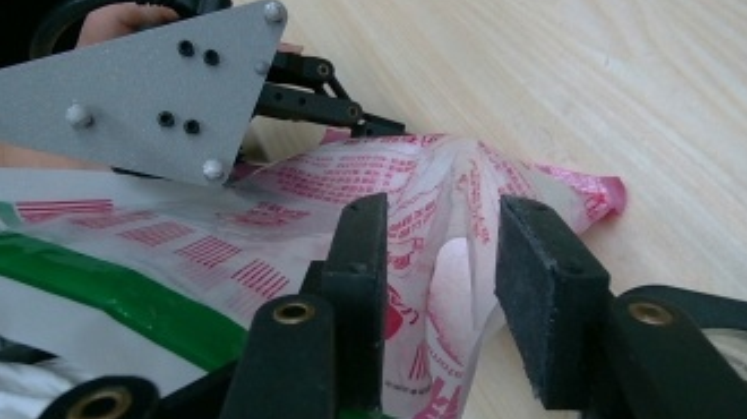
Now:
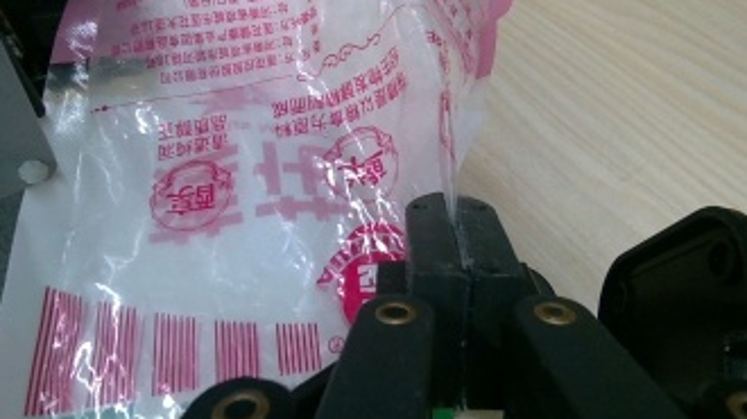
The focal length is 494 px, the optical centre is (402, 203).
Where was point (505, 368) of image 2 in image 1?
on the gripper
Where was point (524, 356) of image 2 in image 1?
on the gripper
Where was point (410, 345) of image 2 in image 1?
on the gripper
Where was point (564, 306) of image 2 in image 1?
on the gripper
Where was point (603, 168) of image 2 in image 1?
out of view
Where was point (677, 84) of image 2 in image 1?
out of view
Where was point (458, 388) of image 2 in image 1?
on the gripper
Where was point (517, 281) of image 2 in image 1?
on the gripper
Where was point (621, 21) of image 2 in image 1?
out of view
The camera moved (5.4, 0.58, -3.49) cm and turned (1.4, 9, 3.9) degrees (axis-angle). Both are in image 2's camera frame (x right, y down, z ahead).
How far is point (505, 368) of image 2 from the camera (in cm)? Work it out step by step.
Same point in image 1: it moves with the camera, so can't triangulate
Estimated depth ~ 7.7 cm
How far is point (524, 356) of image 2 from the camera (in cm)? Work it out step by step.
Same point in image 1: it moves with the camera, so can't triangulate
Estimated depth ~ 6.8 cm
